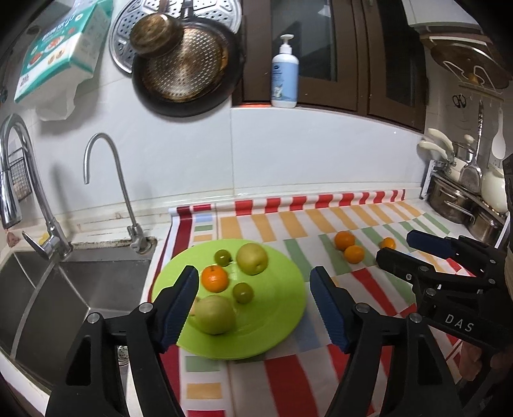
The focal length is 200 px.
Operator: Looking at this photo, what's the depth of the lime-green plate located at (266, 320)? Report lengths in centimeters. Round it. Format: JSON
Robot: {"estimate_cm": 23}
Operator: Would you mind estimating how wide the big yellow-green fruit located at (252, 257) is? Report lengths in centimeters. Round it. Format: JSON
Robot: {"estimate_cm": 5}
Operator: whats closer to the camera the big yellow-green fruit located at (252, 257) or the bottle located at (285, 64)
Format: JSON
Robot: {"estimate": "big yellow-green fruit"}
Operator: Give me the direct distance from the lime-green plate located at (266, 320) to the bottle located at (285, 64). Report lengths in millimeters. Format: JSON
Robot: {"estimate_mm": 477}
